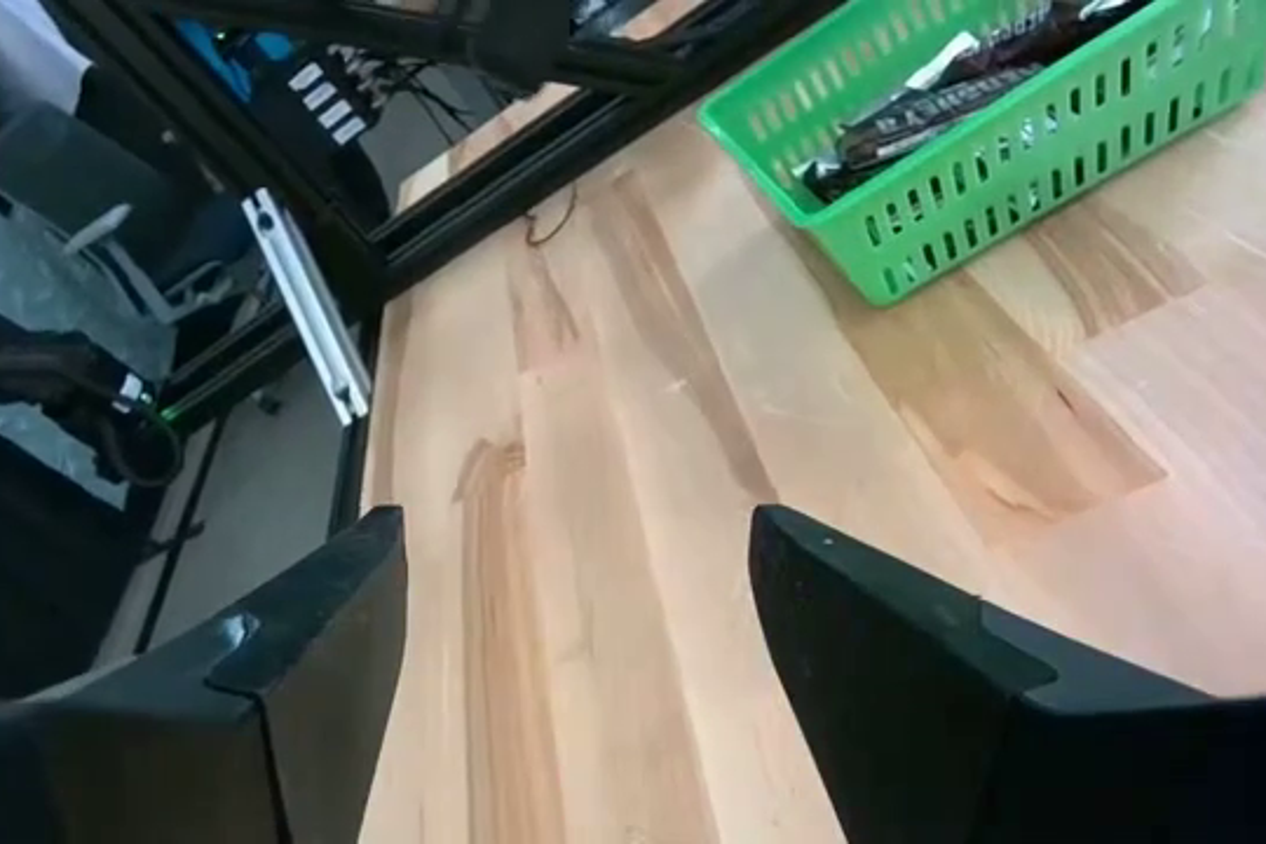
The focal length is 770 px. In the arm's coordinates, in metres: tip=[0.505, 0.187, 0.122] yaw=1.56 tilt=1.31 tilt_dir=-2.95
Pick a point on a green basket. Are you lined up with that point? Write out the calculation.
Green basket: pixel (1166, 71)
Going straight down, the gripper lands at: (884, 833)
Gap right in the image ≈ 0.152 m
Gap up in the image ≈ 0.158 m
Image right, in the arm's axes = (cos(yaw), sin(yaw)) = (cos(1.56), sin(1.56)) = (0.011, 1.000)
Image up, in the arm's axes = (-sin(yaw), cos(yaw)) = (-1.000, 0.011)
Move = gap right × image right + gap up × image up = 0.152 × (0.011, 1.000) + 0.158 × (-1.000, 0.011) = (-0.156, 0.154) m
Target = tip + move = (0.505, 0.187) + (-0.156, 0.154) = (0.349, 0.341) m
Length of the move = √((-0.156)² + 0.154²) = 0.219 m
Lined up (within 0.02 m)? 0.219 ≥ 0.02, so no
